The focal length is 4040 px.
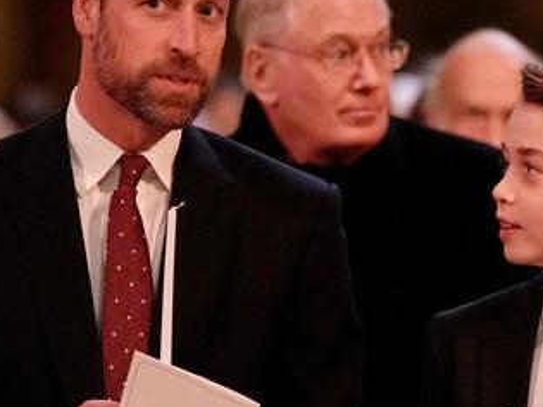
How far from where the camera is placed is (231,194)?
746 cm

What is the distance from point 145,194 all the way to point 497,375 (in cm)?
75

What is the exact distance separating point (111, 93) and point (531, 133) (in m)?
0.79

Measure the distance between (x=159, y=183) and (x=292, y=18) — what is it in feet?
8.28

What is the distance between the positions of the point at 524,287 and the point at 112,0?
933 millimetres

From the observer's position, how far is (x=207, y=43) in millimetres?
7402

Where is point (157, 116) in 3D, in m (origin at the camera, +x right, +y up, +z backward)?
(-0.21, 0.16, -7.31)

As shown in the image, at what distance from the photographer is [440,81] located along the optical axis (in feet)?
42.7

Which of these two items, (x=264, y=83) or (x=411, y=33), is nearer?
(x=264, y=83)

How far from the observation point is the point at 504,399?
7.24 metres

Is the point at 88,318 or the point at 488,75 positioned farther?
the point at 488,75

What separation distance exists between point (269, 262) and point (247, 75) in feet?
9.00

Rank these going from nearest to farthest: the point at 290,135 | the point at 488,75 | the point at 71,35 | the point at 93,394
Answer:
the point at 93,394 → the point at 290,135 → the point at 488,75 → the point at 71,35

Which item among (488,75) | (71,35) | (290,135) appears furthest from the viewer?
(71,35)

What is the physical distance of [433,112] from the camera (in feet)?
42.7

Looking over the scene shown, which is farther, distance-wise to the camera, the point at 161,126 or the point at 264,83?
the point at 264,83

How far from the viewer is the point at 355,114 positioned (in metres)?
9.71

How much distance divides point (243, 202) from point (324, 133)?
2.32m

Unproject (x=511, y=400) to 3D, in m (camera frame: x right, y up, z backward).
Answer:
(0.43, -0.35, -7.23)

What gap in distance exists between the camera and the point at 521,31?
28710mm

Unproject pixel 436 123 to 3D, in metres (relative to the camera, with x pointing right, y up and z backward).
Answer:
(0.53, 0.26, -12.88)

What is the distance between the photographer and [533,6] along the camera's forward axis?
94.6ft

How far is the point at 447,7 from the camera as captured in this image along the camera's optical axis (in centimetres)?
2864
